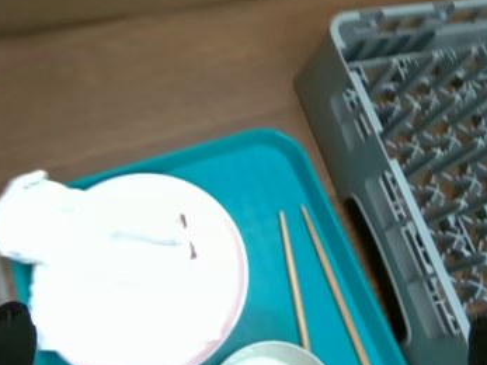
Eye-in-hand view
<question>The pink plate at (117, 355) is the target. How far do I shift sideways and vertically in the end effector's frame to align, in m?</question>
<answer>Move 0.118 m left and 0.248 m down.</answer>
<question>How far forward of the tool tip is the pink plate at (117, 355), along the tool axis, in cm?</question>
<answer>About 20.9 cm.</answer>
